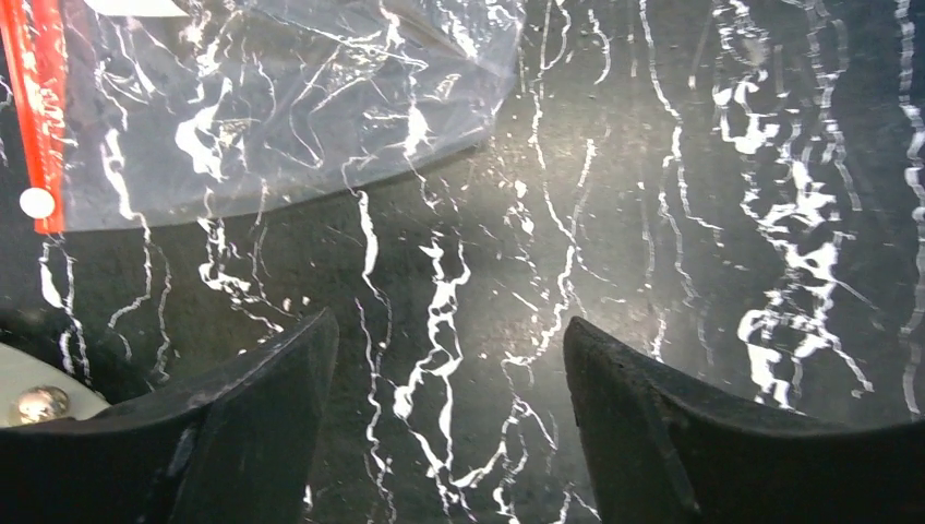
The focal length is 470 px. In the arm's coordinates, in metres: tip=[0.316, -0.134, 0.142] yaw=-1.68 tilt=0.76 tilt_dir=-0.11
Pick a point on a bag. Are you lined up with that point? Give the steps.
Bag: pixel (209, 108)
Going straight down, the gripper lands at: (453, 273)
Offset right in the picture ≈ -0.138 m
Offset up in the picture ≈ 0.096 m
Picture right, in the arm's axes = (cos(yaw), sin(yaw)) = (cos(-1.68), sin(-1.68)) = (-0.109, -0.994)
Picture up, in the arm's axes = (-sin(yaw), cos(yaw)) = (0.994, -0.109)
Move = offset right · picture right + offset up · picture up = -0.138 · (-0.109, -0.994) + 0.096 · (0.994, -0.109) = (0.110, 0.127) m
Goal = tip + move = (0.316, -0.134) + (0.110, 0.127) = (0.426, -0.007) m
Distance to move = √(0.110² + 0.127²) = 0.168 m
Lined up (within 0.02 m)? 0.168 ≥ 0.02, so no
